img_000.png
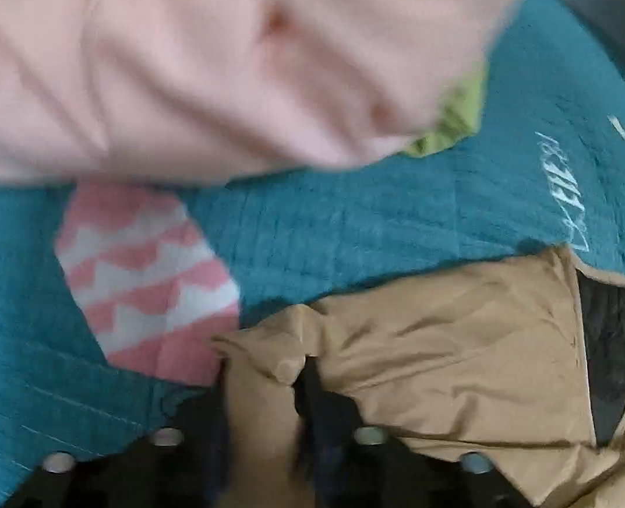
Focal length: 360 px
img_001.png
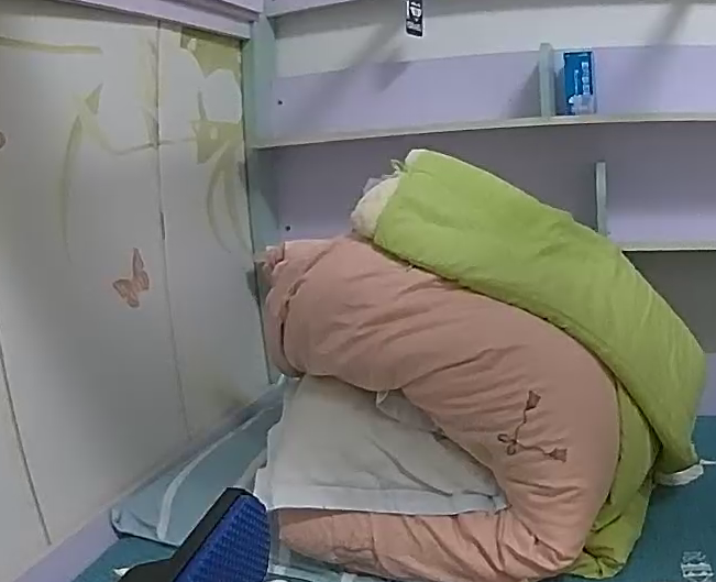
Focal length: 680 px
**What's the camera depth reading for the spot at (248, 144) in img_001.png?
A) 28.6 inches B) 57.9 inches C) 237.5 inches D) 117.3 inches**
B)

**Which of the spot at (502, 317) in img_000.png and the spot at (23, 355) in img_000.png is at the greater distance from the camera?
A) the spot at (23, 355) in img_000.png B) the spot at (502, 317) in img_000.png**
B)

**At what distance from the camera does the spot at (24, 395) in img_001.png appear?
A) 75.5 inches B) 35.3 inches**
B)

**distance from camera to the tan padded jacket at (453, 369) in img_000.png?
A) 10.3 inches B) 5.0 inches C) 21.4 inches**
B)

